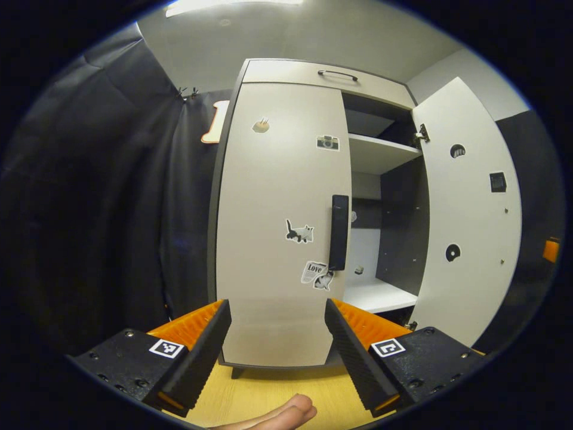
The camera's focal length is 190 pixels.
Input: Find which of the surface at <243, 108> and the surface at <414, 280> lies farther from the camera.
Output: the surface at <414, 280>
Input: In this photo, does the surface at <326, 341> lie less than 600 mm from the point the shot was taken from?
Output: yes
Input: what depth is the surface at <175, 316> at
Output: 716 mm
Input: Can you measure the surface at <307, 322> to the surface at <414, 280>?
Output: 324 mm
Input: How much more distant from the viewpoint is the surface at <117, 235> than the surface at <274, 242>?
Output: 112 mm
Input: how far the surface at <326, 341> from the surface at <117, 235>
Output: 708 mm
